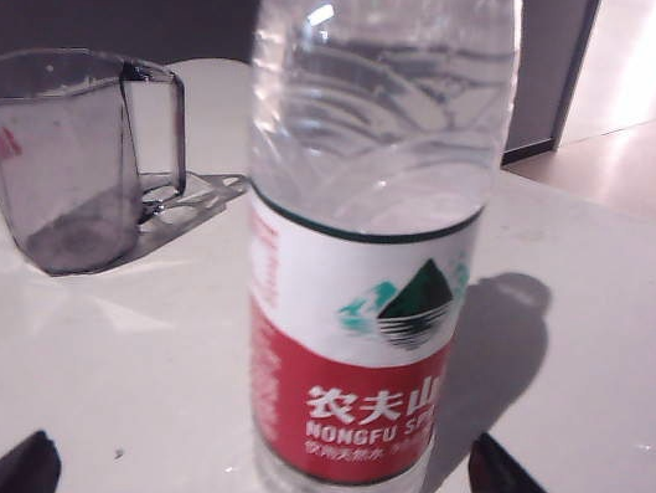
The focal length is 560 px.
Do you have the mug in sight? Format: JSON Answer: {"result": true}
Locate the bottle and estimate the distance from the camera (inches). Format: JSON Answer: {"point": [373, 248], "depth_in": 5.1}
